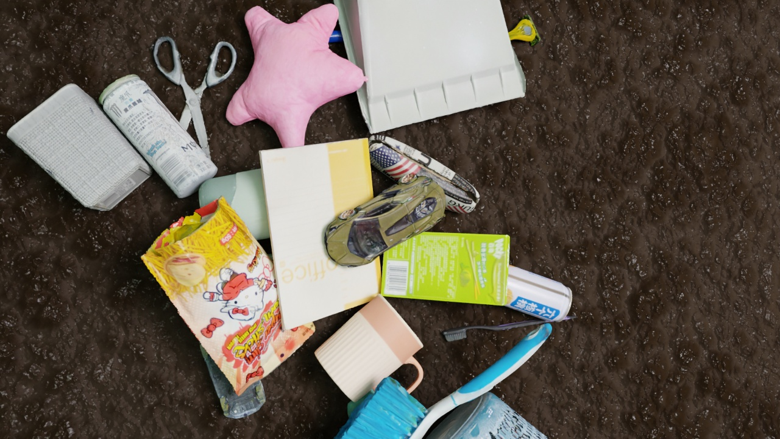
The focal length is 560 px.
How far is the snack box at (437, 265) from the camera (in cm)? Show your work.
Edges: (382, 263), (508, 270)
Real size ≈ 15.7 cm
Size in pixels = √((508 - 382)² + (270 - 263)²) = 126 px
Distance from the camera = focal length × real size / size in pixels = 560 × 15.7 / 126 = 69.8 cm
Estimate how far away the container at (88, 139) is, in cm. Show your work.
Edges: (39, 104), (121, 200)
Real size ≈ 14.5 cm
Size in pixels = √((121 - 39)² + (200 - 104)²) = 126 px
Distance from the camera = focal length × real size / size in pixels = 560 × 14.5 / 126 = 64.4 cm
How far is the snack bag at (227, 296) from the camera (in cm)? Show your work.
Edges: (177, 220), (282, 363)
Real size ≈ 19.9 cm
Size in pixels = √((282 - 177)² + (363 - 220)²) = 177 px
Distance from the camera = focal length × real size / size in pixels = 560 × 19.9 / 177 = 63.0 cm
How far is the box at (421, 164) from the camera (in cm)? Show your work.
Edges: (368, 142), (478, 202)
Real size ≈ 16.0 cm
Size in pixels = √((478 - 368)² + (202 - 142)²) = 125 px
Distance from the camera = focal length × real size / size in pixels = 560 × 16.0 / 125 = 71.7 cm
